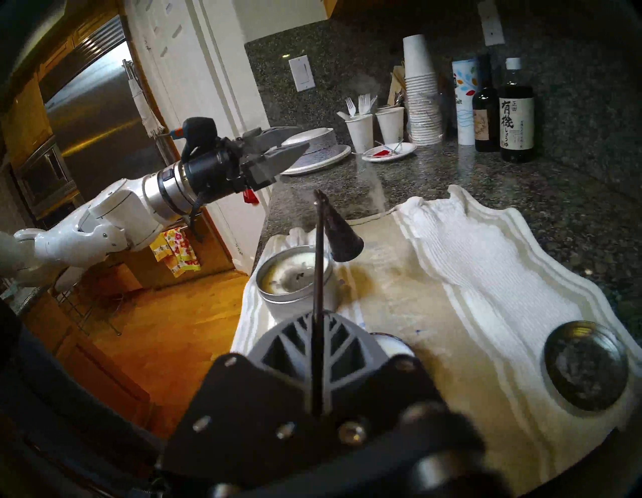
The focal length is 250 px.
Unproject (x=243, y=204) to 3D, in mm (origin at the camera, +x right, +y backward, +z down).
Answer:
(-436, -1435, -250)

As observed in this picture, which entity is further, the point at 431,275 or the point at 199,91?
the point at 199,91

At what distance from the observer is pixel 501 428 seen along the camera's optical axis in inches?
4.90

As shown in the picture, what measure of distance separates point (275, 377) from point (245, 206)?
144.6cm

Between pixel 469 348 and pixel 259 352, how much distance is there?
0.174 metres

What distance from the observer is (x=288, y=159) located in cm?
29.7

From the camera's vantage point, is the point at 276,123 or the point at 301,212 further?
the point at 276,123

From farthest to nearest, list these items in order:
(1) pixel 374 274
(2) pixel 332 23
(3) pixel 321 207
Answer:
(2) pixel 332 23, (1) pixel 374 274, (3) pixel 321 207

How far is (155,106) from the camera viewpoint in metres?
1.383

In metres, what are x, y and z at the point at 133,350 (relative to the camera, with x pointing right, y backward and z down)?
(-1.328, -1.568, 0.747)

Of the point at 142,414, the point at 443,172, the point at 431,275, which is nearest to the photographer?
the point at 431,275

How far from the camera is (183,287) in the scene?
2096 mm

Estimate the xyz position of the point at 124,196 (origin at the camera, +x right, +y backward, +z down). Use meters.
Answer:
(-0.264, -0.302, -0.068)

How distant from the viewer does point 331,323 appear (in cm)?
10.7

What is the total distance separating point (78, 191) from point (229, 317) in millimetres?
1621

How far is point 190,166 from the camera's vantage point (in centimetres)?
29.8

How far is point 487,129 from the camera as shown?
49.1 centimetres

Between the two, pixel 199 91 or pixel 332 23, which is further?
pixel 199 91

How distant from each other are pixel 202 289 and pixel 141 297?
75.4 centimetres

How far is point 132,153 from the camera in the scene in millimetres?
1539

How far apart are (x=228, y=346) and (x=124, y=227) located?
4.195ft

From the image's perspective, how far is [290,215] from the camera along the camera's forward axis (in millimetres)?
515

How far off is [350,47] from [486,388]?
3.341 ft
